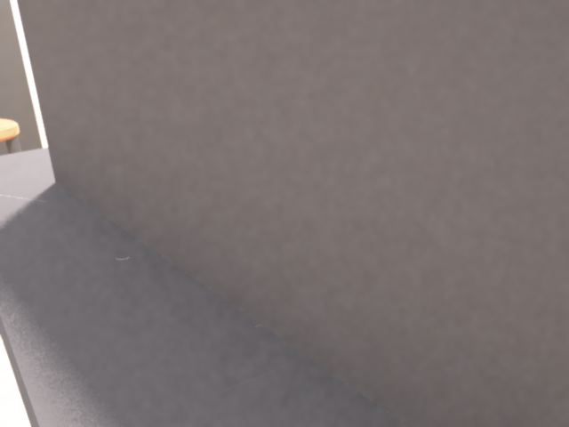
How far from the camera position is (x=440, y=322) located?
0.498ft

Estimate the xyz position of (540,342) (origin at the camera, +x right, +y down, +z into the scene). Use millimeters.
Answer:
(65, 33, 130)

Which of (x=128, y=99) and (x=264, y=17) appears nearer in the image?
(x=264, y=17)

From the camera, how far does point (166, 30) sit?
0.215 m

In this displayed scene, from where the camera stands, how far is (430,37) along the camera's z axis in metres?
0.127

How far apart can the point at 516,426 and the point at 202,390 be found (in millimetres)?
108

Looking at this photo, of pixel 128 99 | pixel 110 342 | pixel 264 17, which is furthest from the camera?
pixel 128 99

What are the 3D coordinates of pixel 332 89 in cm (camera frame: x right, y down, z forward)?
(1.4, -3.8, 15.6)

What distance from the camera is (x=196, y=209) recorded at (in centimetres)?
24.1

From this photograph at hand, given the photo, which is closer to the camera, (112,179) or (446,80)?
(446,80)

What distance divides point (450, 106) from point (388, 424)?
0.362 feet

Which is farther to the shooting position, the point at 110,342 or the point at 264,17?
the point at 110,342

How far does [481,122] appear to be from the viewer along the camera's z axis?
0.124 m

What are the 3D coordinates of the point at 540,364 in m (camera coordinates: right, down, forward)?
(0.065, 0.039, 0.132)

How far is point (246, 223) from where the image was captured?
0.213 m

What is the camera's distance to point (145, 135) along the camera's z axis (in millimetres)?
258

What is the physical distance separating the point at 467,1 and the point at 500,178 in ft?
0.138

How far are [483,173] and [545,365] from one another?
51 millimetres

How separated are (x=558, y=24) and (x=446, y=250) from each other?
0.205 ft

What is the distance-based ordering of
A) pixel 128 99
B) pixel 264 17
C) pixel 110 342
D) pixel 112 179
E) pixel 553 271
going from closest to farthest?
1. pixel 553 271
2. pixel 264 17
3. pixel 110 342
4. pixel 128 99
5. pixel 112 179

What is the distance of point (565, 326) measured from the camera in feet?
0.405

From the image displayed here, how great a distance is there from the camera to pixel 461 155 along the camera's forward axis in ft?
0.428

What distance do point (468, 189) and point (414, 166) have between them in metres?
0.017
